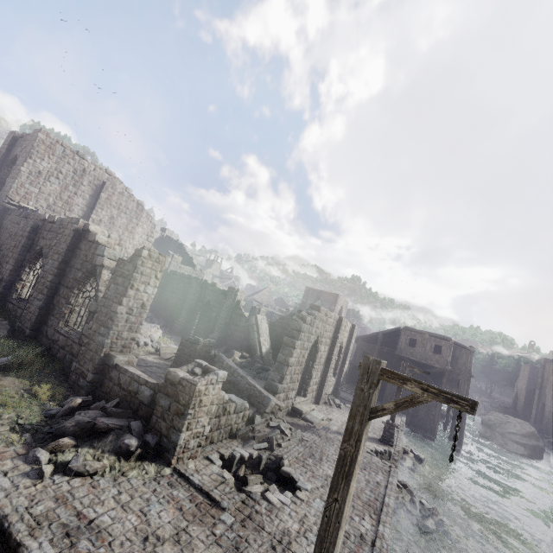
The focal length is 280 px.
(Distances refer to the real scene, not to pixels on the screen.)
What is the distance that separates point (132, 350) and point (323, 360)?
13072 millimetres

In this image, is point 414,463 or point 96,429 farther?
point 414,463

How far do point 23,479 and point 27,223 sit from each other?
16283 millimetres

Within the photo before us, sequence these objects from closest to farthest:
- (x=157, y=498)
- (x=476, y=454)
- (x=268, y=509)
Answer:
(x=157, y=498)
(x=268, y=509)
(x=476, y=454)

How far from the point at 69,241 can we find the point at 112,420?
9569 millimetres

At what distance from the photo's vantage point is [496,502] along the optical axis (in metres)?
18.3

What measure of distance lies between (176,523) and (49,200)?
77.3ft

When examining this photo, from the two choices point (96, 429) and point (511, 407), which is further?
point (511, 407)

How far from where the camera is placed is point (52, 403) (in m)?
8.86

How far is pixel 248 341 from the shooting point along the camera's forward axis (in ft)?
79.4

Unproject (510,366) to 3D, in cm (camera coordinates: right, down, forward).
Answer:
(5711, 2206, 6756)

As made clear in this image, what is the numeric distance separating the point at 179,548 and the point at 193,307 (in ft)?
76.3

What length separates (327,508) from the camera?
4078 mm

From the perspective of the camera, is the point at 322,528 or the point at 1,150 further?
the point at 1,150

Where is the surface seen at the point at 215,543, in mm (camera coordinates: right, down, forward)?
(-1313, 5747, 5961)

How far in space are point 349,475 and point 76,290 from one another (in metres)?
13.8

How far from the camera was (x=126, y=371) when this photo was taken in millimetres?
9938

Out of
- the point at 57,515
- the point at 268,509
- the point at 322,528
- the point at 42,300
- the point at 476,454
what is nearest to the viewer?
the point at 322,528

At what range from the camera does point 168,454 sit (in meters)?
7.95

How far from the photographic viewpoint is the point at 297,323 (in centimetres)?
1509

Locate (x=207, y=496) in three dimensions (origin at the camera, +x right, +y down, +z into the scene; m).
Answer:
(-1.80, 5.76, 7.24)

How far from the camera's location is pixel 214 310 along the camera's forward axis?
2675 centimetres

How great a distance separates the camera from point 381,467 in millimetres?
12656
